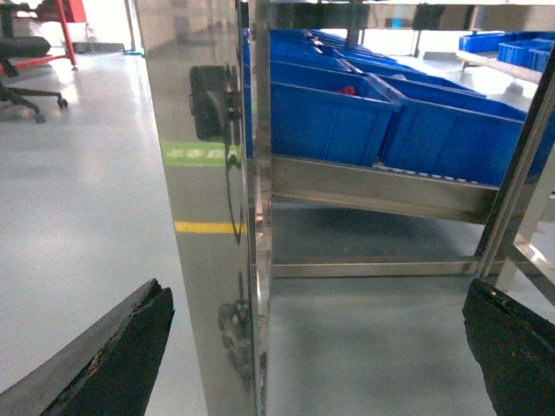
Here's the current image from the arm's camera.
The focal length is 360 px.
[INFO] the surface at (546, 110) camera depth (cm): 68.7
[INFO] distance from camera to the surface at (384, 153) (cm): 88.5
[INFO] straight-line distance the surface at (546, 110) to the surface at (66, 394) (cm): 87.4
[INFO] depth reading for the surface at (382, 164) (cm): 89.9
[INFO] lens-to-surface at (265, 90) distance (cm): 65.5
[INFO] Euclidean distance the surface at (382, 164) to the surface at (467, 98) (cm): 47.2
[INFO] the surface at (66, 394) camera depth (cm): 6.1
